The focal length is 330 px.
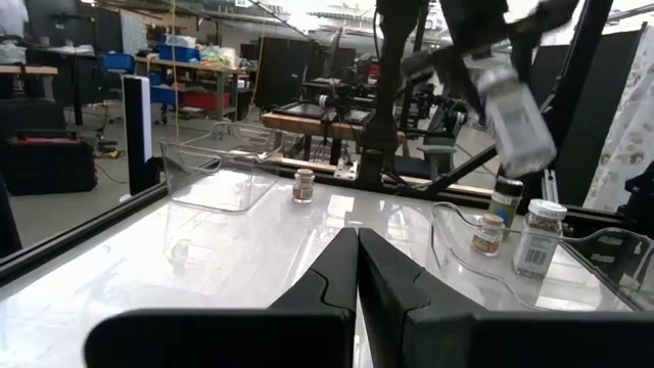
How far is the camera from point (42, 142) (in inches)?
90.60

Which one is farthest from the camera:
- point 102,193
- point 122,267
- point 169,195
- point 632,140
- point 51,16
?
point 51,16

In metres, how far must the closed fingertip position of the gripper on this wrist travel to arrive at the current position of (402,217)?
0.544

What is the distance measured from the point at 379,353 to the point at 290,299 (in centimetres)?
3.1

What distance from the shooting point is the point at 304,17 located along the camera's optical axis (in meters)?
3.656

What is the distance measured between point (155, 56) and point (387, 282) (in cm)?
443.9

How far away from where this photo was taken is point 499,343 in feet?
0.116

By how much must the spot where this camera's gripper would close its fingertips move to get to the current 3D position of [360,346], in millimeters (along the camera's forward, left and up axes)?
(209, -20, -135)

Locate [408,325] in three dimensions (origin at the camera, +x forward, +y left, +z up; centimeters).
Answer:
(5.9, -1.4, -2.5)

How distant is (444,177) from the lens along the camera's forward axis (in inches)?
29.19

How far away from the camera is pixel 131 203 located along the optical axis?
52.0cm

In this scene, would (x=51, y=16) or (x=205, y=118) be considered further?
(x=205, y=118)

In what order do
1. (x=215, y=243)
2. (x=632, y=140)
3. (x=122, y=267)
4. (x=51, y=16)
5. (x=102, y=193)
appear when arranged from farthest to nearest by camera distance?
(x=51, y=16) → (x=102, y=193) → (x=632, y=140) → (x=215, y=243) → (x=122, y=267)

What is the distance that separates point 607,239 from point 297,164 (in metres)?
0.718

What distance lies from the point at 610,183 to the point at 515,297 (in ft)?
7.574

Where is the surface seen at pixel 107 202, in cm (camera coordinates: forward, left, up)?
(239.7, 162.0, -11.7)

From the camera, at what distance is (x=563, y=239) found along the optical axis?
1.993 feet

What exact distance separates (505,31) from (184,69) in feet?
14.044

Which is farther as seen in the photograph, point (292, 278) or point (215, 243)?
point (215, 243)

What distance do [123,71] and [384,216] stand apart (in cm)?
393.9

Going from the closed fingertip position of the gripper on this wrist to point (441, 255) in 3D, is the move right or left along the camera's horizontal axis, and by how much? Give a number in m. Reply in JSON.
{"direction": "right", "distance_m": 0.165}

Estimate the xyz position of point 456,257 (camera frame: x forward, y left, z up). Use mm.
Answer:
(507, -195, -108)

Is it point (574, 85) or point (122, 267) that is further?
point (574, 85)

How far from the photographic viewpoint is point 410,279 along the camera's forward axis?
6.9 cm

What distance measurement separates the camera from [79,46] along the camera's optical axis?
3.260 m

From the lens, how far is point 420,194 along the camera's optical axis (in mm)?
747

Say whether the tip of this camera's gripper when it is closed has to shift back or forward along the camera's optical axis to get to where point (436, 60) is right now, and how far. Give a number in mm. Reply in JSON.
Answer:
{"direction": "forward", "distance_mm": 256}
